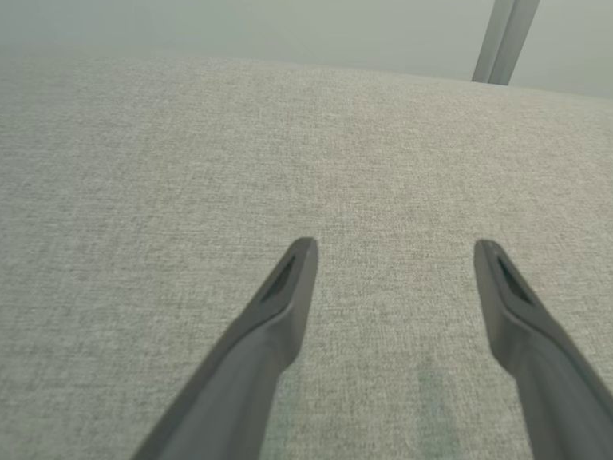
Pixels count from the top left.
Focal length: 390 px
**Question:** If I'm looking through this camera, how far away is the spot at <91, 60> (millimeters)? No need to be exact. Format: JSON
**Answer:** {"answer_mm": 300}

**Question:** Is the spot at <78, 423> less than 52 millimetres away from where the picture was taken? Format: JSON
**Answer:** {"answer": false}

**Question:** Could you check which is nearer to the camera, the spot at <586, 69> or the spot at <204, 209>? Format: JSON
**Answer:** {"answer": "spot at <204, 209>"}

**Question:** How far is the spot at <204, 209> to the spot at <409, 459> (millimeters)? No need to be exact. Format: JSON
**Answer:** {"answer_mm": 128}

